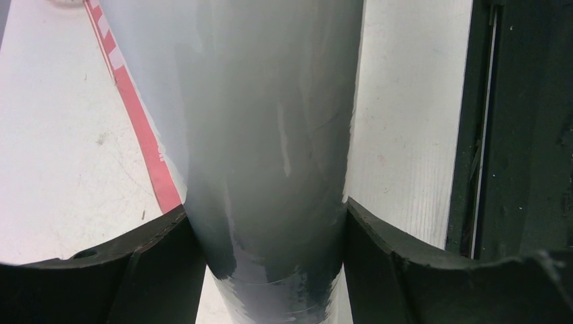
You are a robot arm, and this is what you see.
1. Guess how far the spot at pixel (42, 248) is from the lens. Answer in inches. Answer in a sentence.
The range from the camera to the spot at pixel (42, 248) is 16.5 inches.
2. Given the spot at pixel (223, 249) and the long white tube located at (270, 135), return the one farther from the camera. Answer in a sentence.
Comparing the long white tube located at (270, 135) and the spot at pixel (223, 249), the more distant object is the spot at pixel (223, 249).
3. What's the camera's distance to the spot at pixel (478, 65)? Answer in inches. Tell me briefly.
The depth of the spot at pixel (478, 65) is 11.1 inches.
4. Which is at a greater distance from the camera, the spot at pixel (449, 98) or the spot at pixel (78, 131)? Answer in a sentence.
Between the spot at pixel (449, 98) and the spot at pixel (78, 131), the one lying at greater depth is the spot at pixel (78, 131).
5. Between the spot at pixel (382, 23) and the spot at pixel (43, 246), how much farther out is the latter? Answer in inches. Answer in a sentence.
In this image, the spot at pixel (43, 246) is behind the spot at pixel (382, 23) by roughly 4.1 inches.
6. Tell me the distance between the spot at pixel (382, 23) and the long white tube located at (270, 135). Answer in inches. Answer in a sentence.
The real-world distance between the spot at pixel (382, 23) and the long white tube located at (270, 135) is approximately 11.9 inches.
